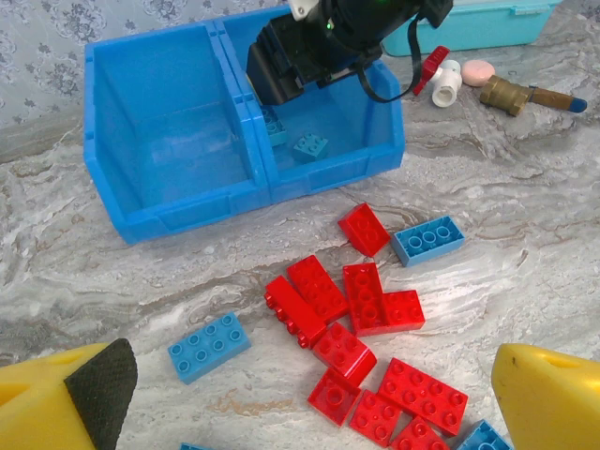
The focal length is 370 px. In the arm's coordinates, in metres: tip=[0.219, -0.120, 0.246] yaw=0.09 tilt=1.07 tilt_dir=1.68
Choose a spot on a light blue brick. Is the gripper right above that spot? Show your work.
Light blue brick: pixel (309, 149)
Where the gripper would land: (321, 448)
Error right in the image ≈ -0.008 m
Error up in the image ≈ 0.306 m
Image right, in the arm's axes = (cos(yaw), sin(yaw)) = (cos(0.09), sin(0.09)) = (0.996, 0.090)
Image up, in the arm's axes = (-sin(yaw), cos(yaw)) = (-0.090, 0.996)
Move = error right · image right + error up · image up = -0.008 · (0.996, 0.090) + 0.306 · (-0.090, 0.996) = (-0.036, 0.304) m
New position = tip + move = (0.219, -0.120) + (-0.036, 0.304) = (0.183, 0.184) m
Length of the move = √((-0.036)² + 0.304²) = 0.306 m
Lined up (within 0.02 m)? 0.306 ≥ 0.02, so no
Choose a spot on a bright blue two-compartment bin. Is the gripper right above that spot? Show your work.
Bright blue two-compartment bin: pixel (182, 158)
Where the gripper would land: (321, 448)
Error right in the image ≈ -0.170 m
Error up in the image ≈ 0.315 m
Image right, in the arm's axes = (cos(yaw), sin(yaw)) = (cos(0.09), sin(0.09)) = (0.996, 0.090)
Image up, in the arm's axes = (-sin(yaw), cos(yaw)) = (-0.090, 0.996)
Move = error right · image right + error up · image up = -0.170 · (0.996, 0.090) + 0.315 · (-0.090, 0.996) = (-0.198, 0.298) m
New position = tip + move = (0.219, -0.120) + (-0.198, 0.298) = (0.021, 0.178) m
Length of the move = √((-0.198)² + 0.298²) = 0.358 m
Lined up (within 0.02 m)? 0.358 ≥ 0.02, so no
